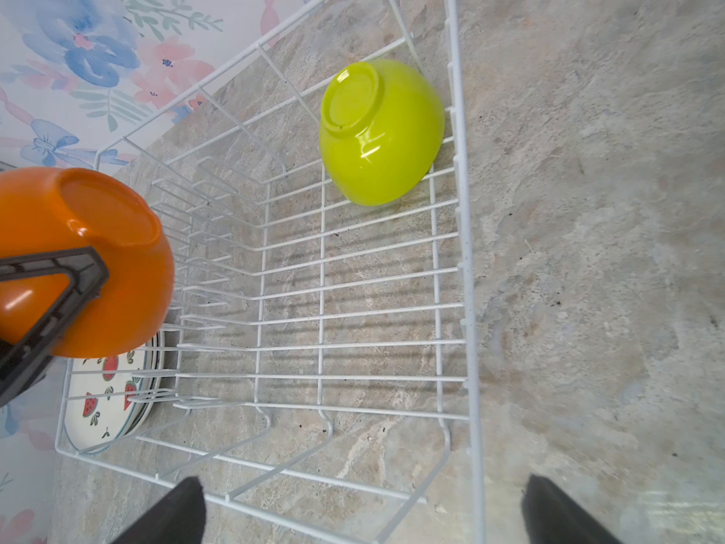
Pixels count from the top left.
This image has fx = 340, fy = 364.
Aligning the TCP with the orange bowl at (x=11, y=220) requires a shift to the left.
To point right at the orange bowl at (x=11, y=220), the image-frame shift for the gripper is up.
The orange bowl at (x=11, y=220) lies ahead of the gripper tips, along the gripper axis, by 10.4cm.
